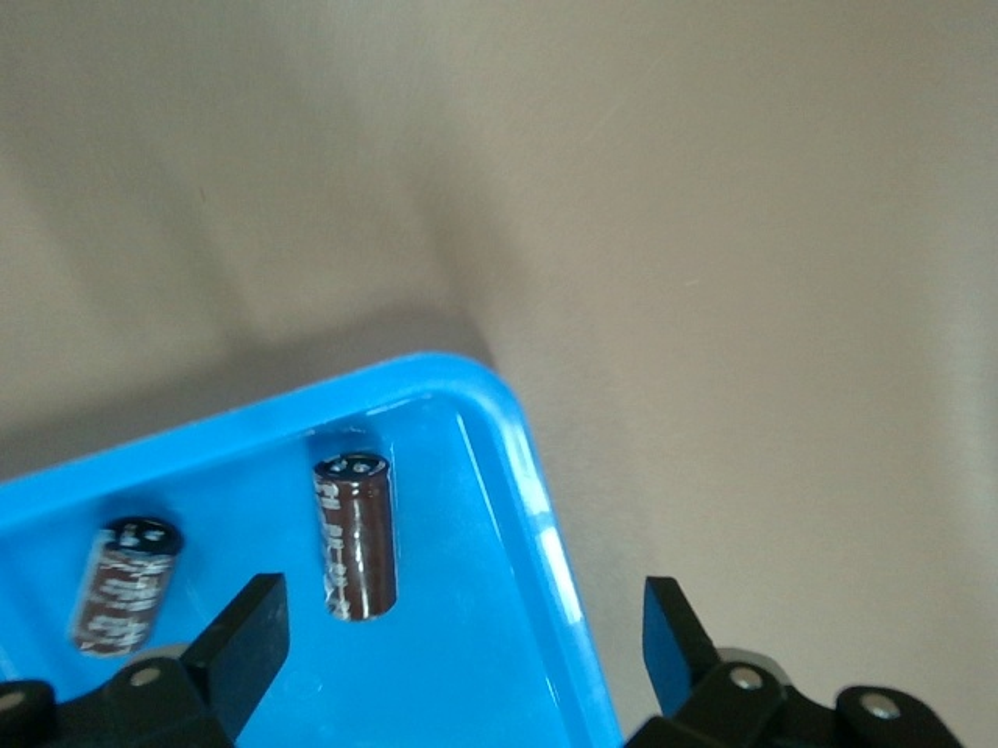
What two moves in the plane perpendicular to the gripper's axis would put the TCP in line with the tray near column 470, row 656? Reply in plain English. To center the tray near column 470, row 656 on the tool axis, the gripper moves 6 mm to the left and 76 mm down.
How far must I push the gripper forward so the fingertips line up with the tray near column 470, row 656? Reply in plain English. In the pointing direction, the distance still to close between the jaws and the tray near column 470, row 656 is 110 mm.
